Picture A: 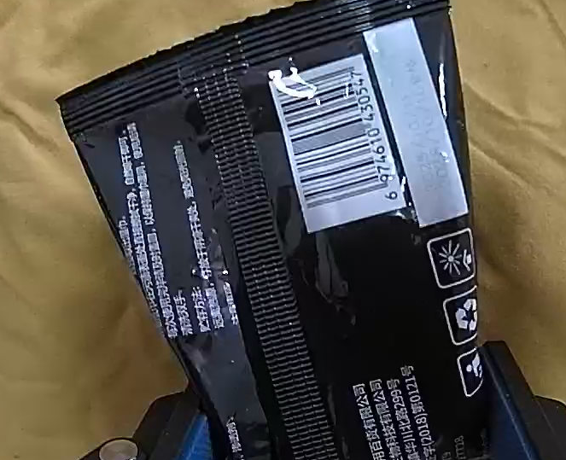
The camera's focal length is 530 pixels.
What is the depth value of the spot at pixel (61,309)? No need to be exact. About 164 millimeters
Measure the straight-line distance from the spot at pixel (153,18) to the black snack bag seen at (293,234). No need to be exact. About 91 millimeters
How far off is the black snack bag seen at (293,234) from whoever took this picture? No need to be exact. About 89 millimeters
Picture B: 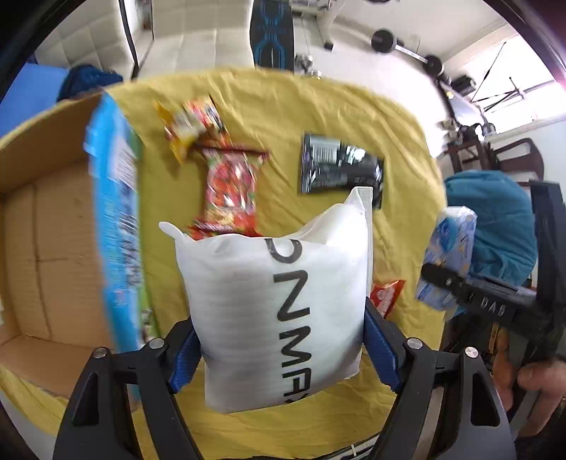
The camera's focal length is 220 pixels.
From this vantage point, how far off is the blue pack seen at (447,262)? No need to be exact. About 183 millimeters
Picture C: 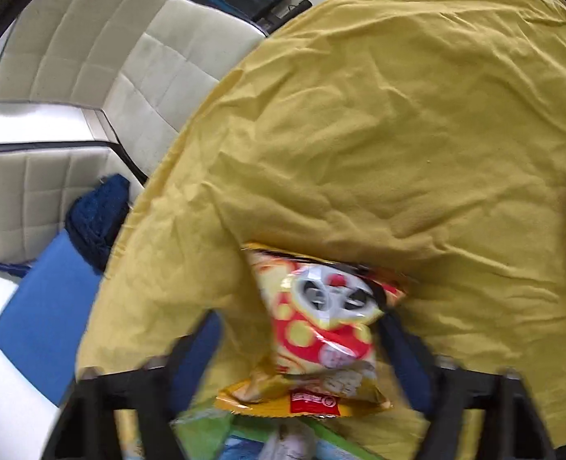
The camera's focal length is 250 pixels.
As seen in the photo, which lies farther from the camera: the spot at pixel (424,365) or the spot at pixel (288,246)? The spot at pixel (288,246)
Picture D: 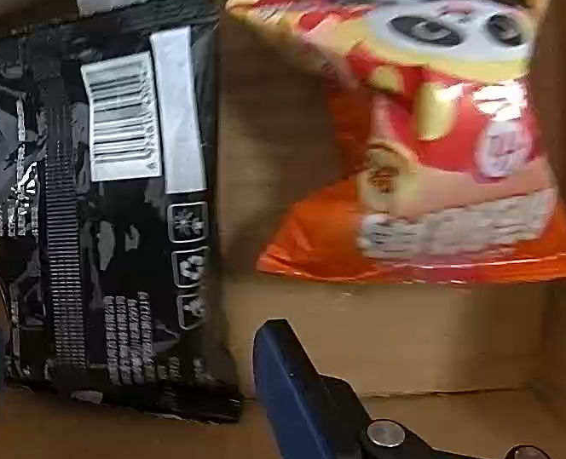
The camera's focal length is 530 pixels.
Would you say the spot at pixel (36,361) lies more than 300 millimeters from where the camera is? No
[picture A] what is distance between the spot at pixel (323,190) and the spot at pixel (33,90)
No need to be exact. About 118 millimeters
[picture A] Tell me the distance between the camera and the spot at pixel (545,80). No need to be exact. About 122 millimeters
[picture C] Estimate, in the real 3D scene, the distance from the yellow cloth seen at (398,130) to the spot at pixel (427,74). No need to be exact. About 26 millimeters
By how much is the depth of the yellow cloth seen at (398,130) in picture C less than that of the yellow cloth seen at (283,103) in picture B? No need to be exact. 170 millimeters
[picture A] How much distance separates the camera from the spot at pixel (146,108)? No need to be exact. About 89 millimeters
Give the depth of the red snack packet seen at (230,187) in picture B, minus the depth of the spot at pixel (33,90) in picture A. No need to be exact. 69 millimeters
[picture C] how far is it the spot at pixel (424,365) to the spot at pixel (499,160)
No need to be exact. About 77 millimeters
